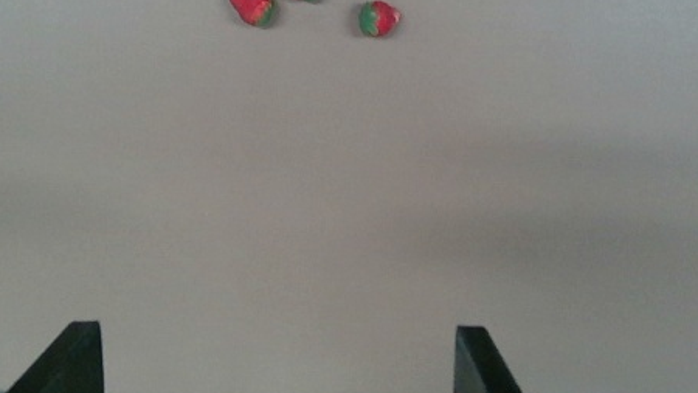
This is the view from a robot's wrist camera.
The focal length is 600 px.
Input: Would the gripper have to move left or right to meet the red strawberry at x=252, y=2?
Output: left
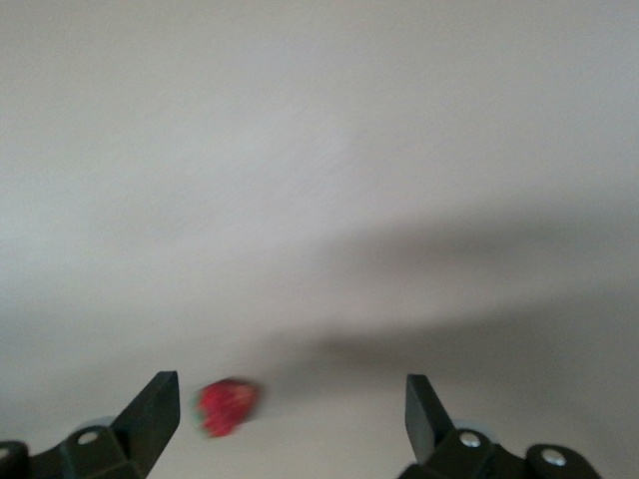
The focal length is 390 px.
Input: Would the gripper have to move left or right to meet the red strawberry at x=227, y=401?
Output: left
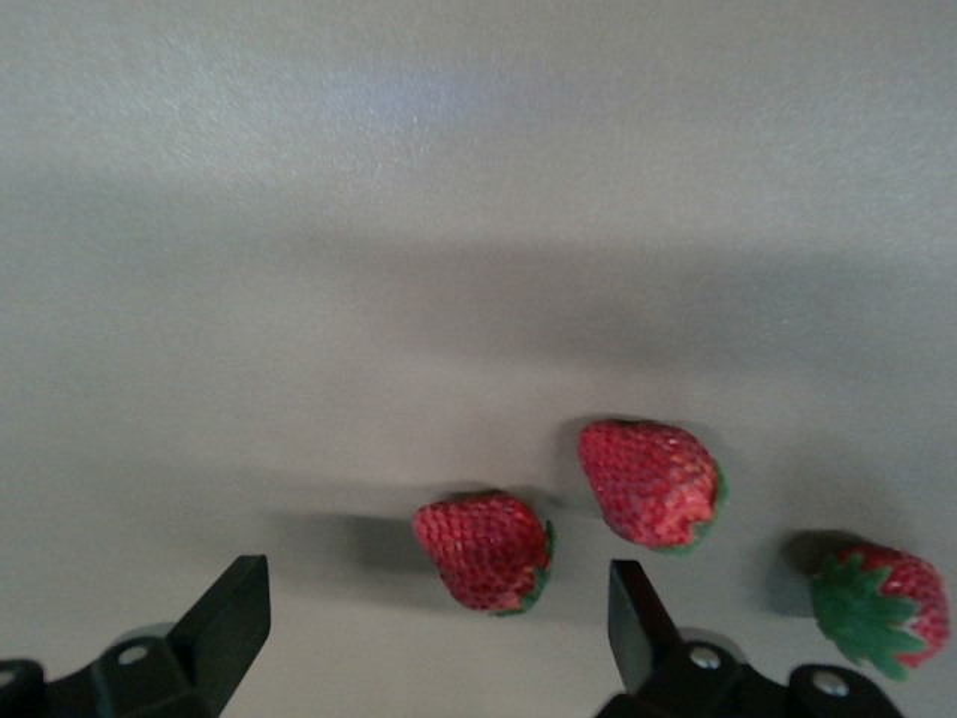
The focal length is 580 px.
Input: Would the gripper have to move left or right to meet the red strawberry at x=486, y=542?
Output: right
